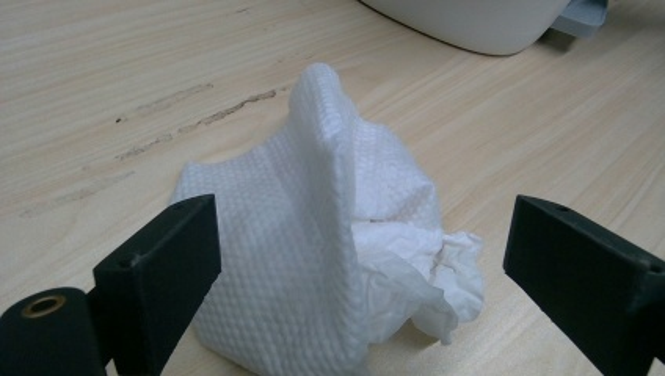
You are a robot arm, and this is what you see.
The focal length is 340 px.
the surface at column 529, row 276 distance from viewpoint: 88 mm.
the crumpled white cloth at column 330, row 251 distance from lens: 115 mm.
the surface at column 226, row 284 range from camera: 129 mm.
